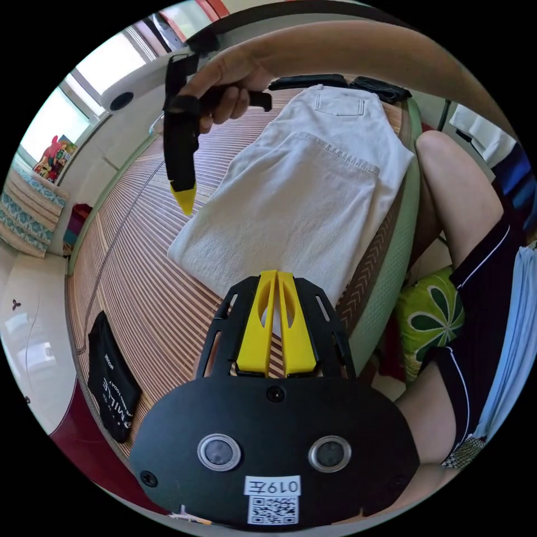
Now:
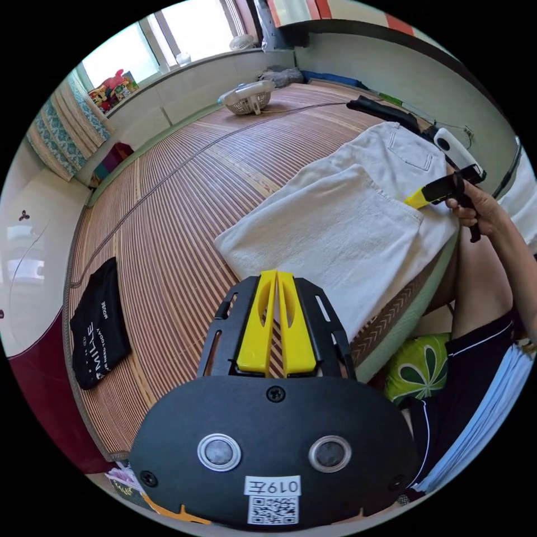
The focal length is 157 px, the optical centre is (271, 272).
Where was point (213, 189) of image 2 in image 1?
[162, 216]
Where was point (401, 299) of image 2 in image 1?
[375, 248]
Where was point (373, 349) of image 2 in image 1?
[363, 312]
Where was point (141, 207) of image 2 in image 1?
[111, 257]
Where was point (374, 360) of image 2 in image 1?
[370, 323]
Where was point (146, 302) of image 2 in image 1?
[138, 341]
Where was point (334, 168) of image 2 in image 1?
[263, 148]
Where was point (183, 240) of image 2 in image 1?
[149, 272]
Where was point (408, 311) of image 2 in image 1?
[389, 258]
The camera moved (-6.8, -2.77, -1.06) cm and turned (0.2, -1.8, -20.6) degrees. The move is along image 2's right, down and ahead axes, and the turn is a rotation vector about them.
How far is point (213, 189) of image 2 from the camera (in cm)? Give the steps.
Match in image 1: (162, 216)
Lens distortion: too large to triangulate
Estimated depth ~ 42.2 cm
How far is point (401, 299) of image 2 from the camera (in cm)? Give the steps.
Match in image 1: (375, 248)
Lens distortion: too large to triangulate
Estimated depth ~ 27.4 cm
